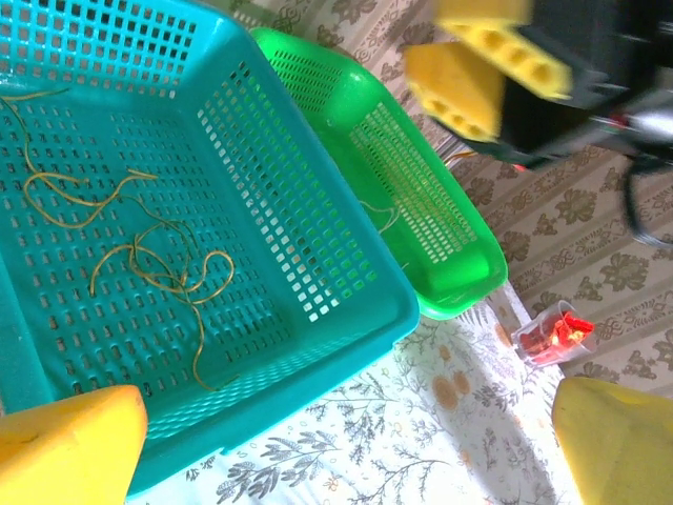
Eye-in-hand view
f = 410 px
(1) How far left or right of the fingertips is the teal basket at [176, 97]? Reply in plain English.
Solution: Measured left/right from the fingertips, the teal basket at [176, 97] sits 17.2 centimetres left.
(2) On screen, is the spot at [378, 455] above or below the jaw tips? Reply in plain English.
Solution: The spot at [378, 455] appears below the jaw tips in the camera image.
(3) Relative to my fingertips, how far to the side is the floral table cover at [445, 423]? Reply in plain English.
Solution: Relative to the jaws, the side-to-side position of the floral table cover at [445, 423] is 10.8 centimetres right.
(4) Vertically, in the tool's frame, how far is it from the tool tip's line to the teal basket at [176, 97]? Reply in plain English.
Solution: In the end effector frame, the vertical misalignment between the approach axis and the teal basket at [176, 97] is 3.3 centimetres up.
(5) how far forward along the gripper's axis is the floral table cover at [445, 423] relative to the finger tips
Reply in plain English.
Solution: The floral table cover at [445, 423] lies ahead of the gripper tips, along the gripper axis, by 24.0 centimetres.
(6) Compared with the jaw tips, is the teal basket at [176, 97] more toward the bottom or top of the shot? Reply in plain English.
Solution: The teal basket at [176, 97] is nearer the top of the shot than the jaw tips.
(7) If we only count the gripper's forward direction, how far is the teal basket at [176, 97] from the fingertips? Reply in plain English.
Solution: Moving straight along its axis, the tool tip reaches the level of the teal basket at [176, 97] after 37.6 centimetres.
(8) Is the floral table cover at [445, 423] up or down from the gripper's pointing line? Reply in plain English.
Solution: To aim directly at the floral table cover at [445, 423], the end effector must shift, in its own frame, down.
